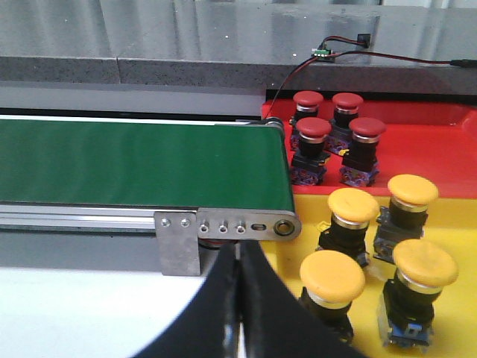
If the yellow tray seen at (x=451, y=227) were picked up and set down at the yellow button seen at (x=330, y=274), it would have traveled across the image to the left.
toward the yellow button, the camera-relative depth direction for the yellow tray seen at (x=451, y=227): closer
